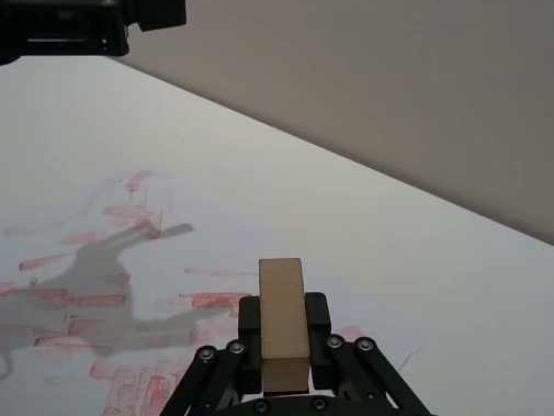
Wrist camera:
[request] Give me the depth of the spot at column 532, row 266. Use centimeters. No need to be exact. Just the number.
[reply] 35
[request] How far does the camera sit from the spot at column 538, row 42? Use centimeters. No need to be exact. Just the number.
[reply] 32
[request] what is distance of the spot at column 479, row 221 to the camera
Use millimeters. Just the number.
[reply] 387
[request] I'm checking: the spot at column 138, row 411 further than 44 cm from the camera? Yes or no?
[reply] no
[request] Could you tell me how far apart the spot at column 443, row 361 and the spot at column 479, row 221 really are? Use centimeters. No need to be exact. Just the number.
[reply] 16
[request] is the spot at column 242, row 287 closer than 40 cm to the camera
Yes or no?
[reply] yes
